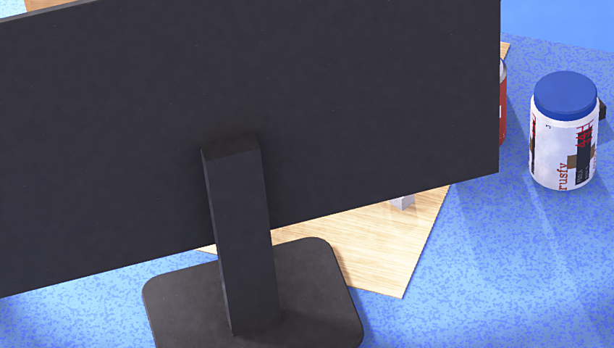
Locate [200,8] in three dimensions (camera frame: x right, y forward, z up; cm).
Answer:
(-9.8, 162.5, 15.1)

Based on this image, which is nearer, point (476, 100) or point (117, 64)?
point (117, 64)

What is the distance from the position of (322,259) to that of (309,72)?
331mm

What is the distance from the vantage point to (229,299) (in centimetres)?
187.4

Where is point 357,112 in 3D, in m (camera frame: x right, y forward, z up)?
(0.050, 1.773, 0.061)

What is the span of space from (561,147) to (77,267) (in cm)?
56.2

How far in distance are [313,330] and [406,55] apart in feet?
1.141

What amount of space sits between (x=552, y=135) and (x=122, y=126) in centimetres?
53.2

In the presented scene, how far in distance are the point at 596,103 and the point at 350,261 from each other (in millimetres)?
325

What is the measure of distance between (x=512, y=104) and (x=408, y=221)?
0.229 meters

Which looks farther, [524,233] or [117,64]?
[524,233]

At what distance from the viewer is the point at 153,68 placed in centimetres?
166.0

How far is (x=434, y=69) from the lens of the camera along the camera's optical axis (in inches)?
69.32

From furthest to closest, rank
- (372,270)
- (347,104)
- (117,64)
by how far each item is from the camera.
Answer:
(372,270)
(347,104)
(117,64)

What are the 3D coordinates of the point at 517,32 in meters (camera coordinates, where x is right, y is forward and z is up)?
(0.408, 3.453, 0.273)

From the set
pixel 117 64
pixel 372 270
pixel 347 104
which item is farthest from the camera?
pixel 372 270

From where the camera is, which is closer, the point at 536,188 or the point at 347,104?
the point at 347,104

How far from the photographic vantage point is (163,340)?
1921 millimetres

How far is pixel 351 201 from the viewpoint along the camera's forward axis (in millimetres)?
1861

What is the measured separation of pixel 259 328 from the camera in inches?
75.57

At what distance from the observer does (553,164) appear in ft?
6.611

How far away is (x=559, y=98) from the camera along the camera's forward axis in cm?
197.4

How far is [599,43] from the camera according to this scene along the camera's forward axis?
11.208 ft
